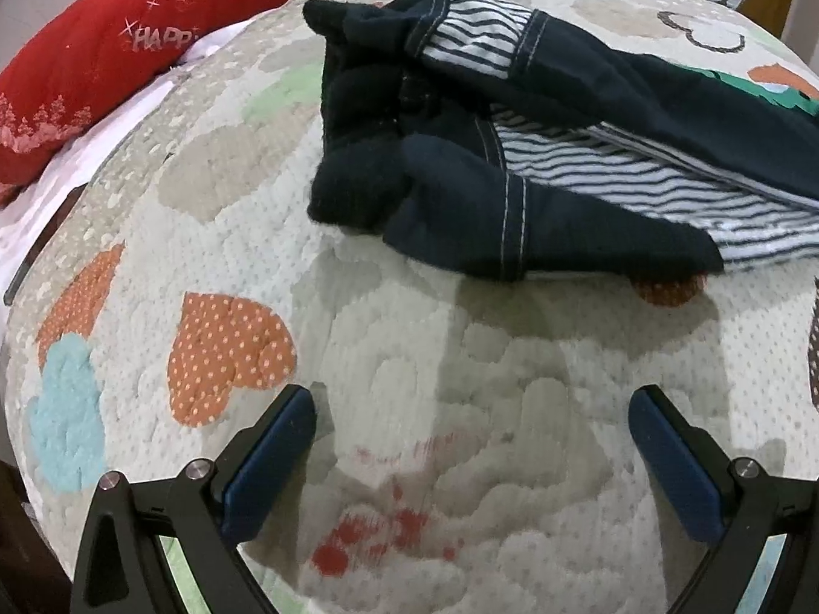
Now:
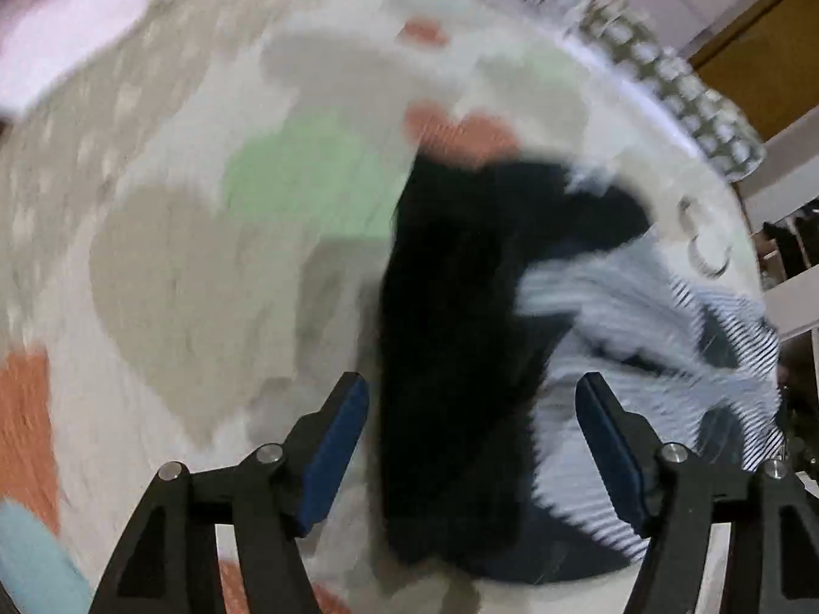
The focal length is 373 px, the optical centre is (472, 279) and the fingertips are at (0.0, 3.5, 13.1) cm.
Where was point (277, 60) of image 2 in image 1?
[271, 62]
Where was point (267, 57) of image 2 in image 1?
[263, 64]
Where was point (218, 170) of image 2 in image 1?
[238, 114]
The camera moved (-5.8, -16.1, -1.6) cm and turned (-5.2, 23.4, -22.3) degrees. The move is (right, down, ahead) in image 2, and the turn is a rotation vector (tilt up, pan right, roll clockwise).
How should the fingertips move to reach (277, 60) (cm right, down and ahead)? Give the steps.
Same point in image 1: (271, 62)
Lens distortion: too large to triangulate
Depth by eye ≈ 18.8 cm
Right of the camera ≈ -12.7 cm
Down from the camera ≈ -14.3 cm
Offset = (right, down, depth) - fingertips = (-12.7, -14.3, 18.8) - (0.0, 3.5, 13.1) = (-12.7, -17.8, 5.7) cm
Would closing now pinch that exact spot? no
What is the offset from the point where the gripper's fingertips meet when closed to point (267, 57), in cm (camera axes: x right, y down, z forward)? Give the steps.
Same point in image 1: (263, 64)
Lens distortion: too large to triangulate
Depth by eye ≈ 18.4 cm
Right of the camera ≈ -13.4 cm
Down from the camera ≈ -14.6 cm
Offset = (right, down, depth) - fingertips = (-13.4, -14.6, 18.4) - (0.0, 3.5, 13.1) = (-13.4, -18.1, 5.3) cm
Would closing now pinch that exact spot? no
